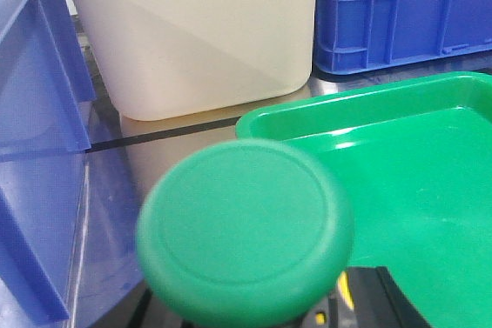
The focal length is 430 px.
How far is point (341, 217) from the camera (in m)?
0.072
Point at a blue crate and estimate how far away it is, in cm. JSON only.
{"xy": [362, 35], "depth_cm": 47.5}
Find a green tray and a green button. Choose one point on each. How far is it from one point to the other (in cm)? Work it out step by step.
Green tray: pixel (442, 158), depth ≈ 36.6 cm
Green button: pixel (246, 228), depth ≈ 7.1 cm
Difference in the image plane ≈ 15.7 cm
Depth difference = 36.6 − 7.1 = 29.5 cm
Total distance = √(difference in the image plane² + depth difference²) = √(15.7² + 29.5²) = 33.4 cm
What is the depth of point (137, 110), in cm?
43.9
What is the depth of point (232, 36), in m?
0.408
